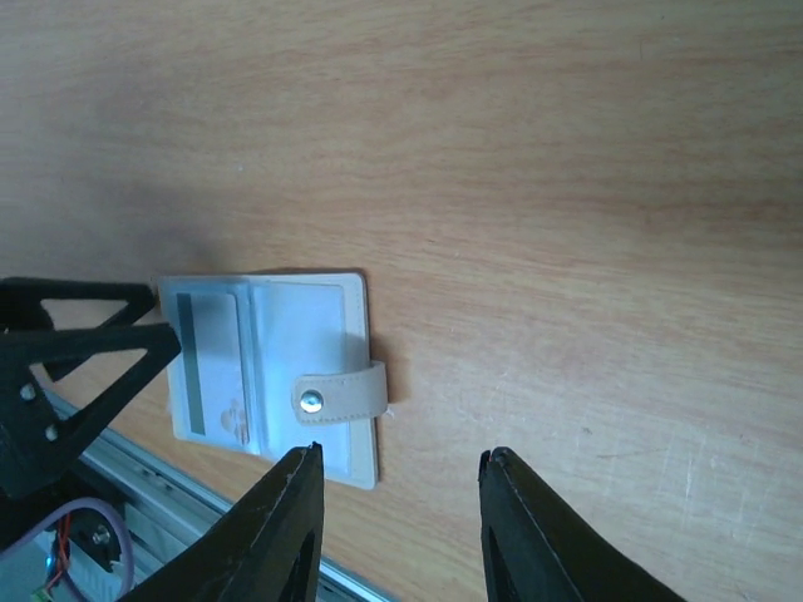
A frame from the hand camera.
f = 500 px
### How far is it from the fingertips to the card holder near (x=274, y=373)? Tell me briefly.
17.4 centimeters, roughly.

